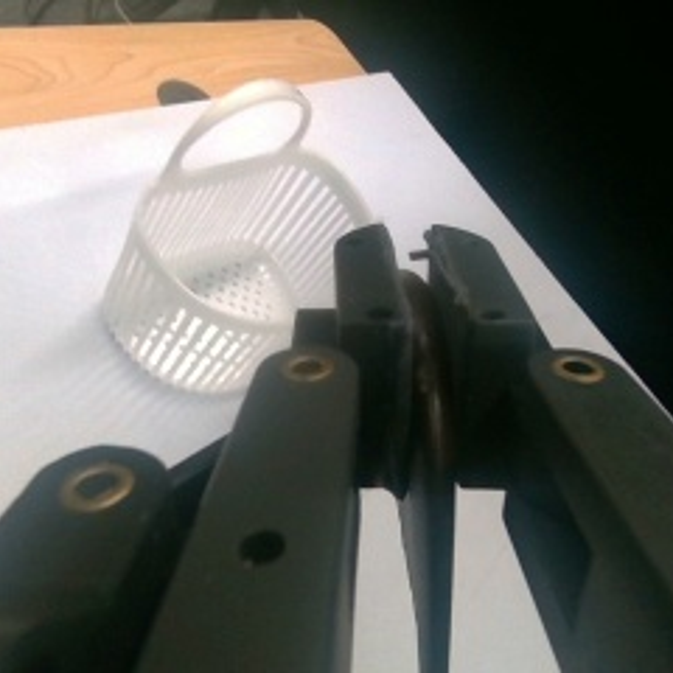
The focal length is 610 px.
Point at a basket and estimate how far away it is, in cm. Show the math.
Location: (242, 220)
Edge pixels: (157, 374), (302, 150)
Apparent size = sqrt((302 - 157)^2 + (374 - 150)^2) = 267 px
Actual size: about 14.7 cm
Distance from the camera = focal length * actual size / apparent size = 610 * 14.7 / 267 = 33.6 cm
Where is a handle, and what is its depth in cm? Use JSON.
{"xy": [270, 91], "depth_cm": 27.5}
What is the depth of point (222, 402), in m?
0.348
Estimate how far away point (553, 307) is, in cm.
59.6
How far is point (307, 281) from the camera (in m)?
0.400
